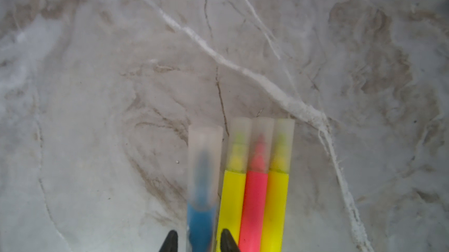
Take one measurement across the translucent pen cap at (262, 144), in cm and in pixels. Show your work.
True span ≈ 1.4 cm
Endpoints: (250, 143), (270, 145)
Apparent span = √((270 − 250)² + (145 − 143)²) = 20 px
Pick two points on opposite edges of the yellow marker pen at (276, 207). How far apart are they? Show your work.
True span ≈ 1.4 cm
Endpoints: (265, 206), (285, 208)
Apparent span = √((285 − 265)² + (208 − 206)²) = 20 px
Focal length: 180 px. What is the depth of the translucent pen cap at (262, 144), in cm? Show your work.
Distance from the camera = focal length × true span ÷ apparent span = 180 × 1.4 ÷ 20 = 12.6 cm
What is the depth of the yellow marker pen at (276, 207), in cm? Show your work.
Distance from the camera = focal length × true span ÷ apparent span = 180 × 1.4 ÷ 20 = 12.6 cm
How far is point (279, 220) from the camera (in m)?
0.121
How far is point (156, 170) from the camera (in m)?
0.126
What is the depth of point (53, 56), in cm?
12.1
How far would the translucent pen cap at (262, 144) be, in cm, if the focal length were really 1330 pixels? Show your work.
Distance from the camera = focal length × true span ÷ apparent span = 1330 × 1.4 ÷ 20 = 93.1 cm
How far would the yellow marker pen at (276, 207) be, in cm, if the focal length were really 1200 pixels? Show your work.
Distance from the camera = focal length × true span ÷ apparent span = 1200 × 1.4 ÷ 20 = 84.0 cm
